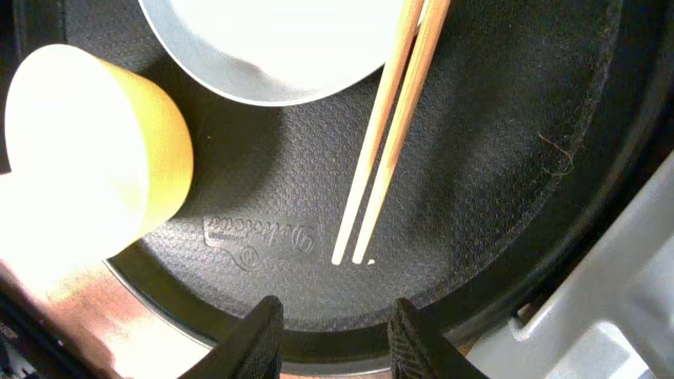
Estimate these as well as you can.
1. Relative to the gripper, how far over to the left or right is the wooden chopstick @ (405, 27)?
It's 1.2 in right.
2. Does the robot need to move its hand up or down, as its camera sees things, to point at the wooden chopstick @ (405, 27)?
It's up.
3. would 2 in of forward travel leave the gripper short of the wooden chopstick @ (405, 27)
Yes.
